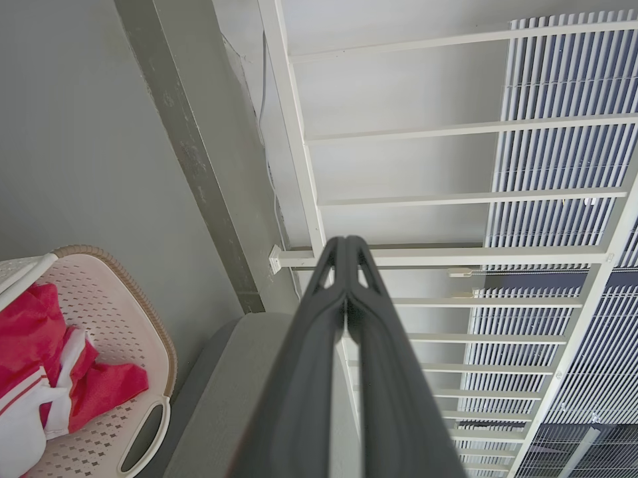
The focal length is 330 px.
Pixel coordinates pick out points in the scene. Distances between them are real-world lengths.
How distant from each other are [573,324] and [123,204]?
132.1 cm

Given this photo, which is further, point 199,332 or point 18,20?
point 199,332

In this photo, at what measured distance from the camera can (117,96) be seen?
57.6 centimetres

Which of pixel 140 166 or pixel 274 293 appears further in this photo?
pixel 274 293

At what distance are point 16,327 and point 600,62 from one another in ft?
3.493

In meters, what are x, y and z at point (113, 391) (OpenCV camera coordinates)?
(-0.291, 0.217, 0.466)

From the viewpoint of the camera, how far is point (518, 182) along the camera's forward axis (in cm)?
80.1

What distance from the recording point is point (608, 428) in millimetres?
1418

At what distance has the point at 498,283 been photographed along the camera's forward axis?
1.034m

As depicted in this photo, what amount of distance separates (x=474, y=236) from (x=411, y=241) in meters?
0.211

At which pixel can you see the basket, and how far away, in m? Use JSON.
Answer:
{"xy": [102, 292], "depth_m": 0.439}

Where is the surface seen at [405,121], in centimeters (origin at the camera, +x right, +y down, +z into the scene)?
(26.4, -36.1, 96.5)

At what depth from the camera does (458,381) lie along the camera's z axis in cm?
132.9

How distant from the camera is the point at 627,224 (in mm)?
780

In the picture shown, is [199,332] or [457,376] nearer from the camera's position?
[199,332]

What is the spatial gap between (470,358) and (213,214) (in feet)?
3.592

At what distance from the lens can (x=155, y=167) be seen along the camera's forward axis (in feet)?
2.193

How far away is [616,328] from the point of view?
1090 millimetres
